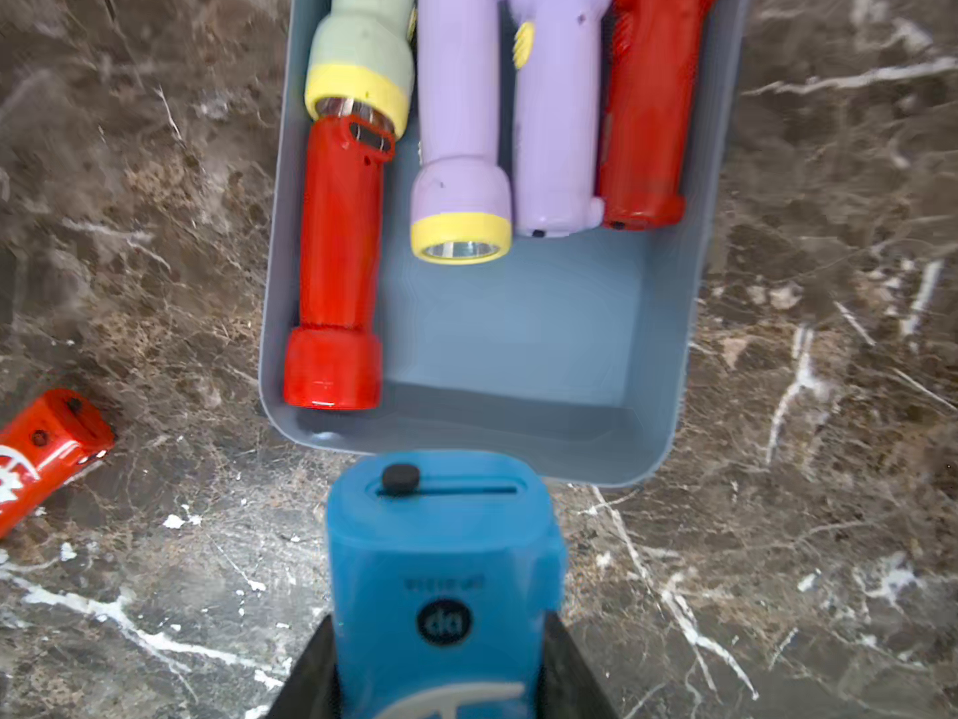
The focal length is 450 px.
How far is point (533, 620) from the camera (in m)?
0.071
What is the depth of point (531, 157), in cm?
19.5
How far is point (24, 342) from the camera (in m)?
0.241
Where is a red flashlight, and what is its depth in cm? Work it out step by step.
Position in the image: (661, 7)
Edge pixels: (608, 93), (691, 107)
Apparent size = √((691 − 608)² + (107 − 93)²) = 84 px
Physical size ≈ 3.5 cm
Distance from the camera = focal length × physical size / apparent size = 450 × 3.5 / 84 = 18.8 cm
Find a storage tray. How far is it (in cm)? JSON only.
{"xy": [536, 345], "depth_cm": 23.6}
